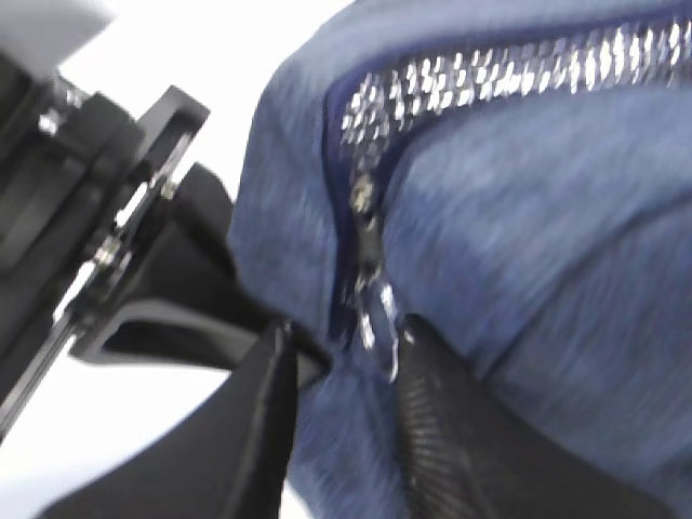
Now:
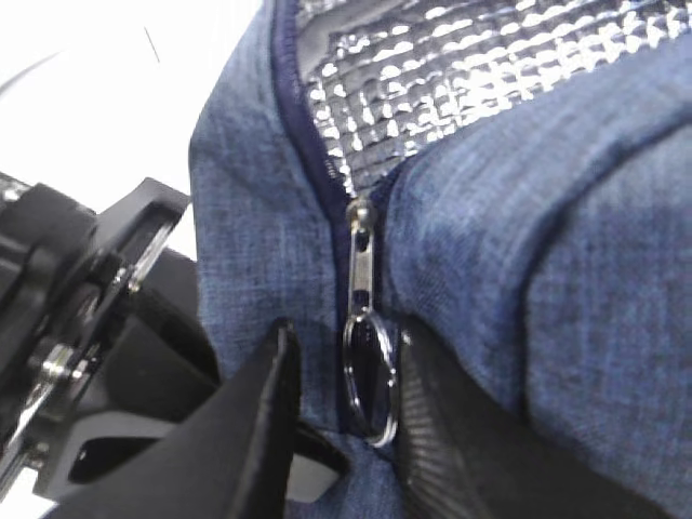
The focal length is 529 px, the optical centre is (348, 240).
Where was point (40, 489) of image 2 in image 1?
[78, 353]
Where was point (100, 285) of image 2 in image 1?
[139, 189]
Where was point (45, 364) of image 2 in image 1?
[98, 253]
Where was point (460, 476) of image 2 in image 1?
on the gripper
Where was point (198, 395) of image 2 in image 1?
[220, 286]
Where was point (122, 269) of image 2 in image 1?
[156, 173]
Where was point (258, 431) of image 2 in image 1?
on the gripper
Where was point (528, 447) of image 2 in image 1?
on the gripper
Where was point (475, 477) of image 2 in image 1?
on the gripper
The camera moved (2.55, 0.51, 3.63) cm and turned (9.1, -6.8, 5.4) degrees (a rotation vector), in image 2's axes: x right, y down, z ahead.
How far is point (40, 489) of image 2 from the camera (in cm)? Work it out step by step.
Same point in image 1: (78, 353)
Lens distortion: small
Without the rotation = (78, 353) rotated by (-9.1, 6.8, -5.4) degrees = (157, 459)
Parallax in x = 157 - 40 = 117 px
Pixels from centre = 157 - 348 = -191 px
Depth = (focal length * move right - pixels from centre * move ahead) / parallax = (529 * 2.55 - (-191) * 3.63) / 117 = (1348.95 - (-693.33)) / 117 = 2042.28 / 117 = 17.5 cm
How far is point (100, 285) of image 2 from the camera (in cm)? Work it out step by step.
Same point in image 1: (139, 189)
Lens distortion: small
Without the rotation = (139, 189) rotated by (-9.1, 6.8, -5.4) degrees = (209, 290)
Parallax in x = 209 - 100 = 109 px
Pixels from centre = 209 - 348 = -139 px
Depth = (focal length * move right - pixels from centre * move ahead) / parallax = (529 * 2.55 - (-139) * 3.63) / 109 = (1348.95 - (-504.57)) / 109 = 1853.52 / 109 = 17.0 cm
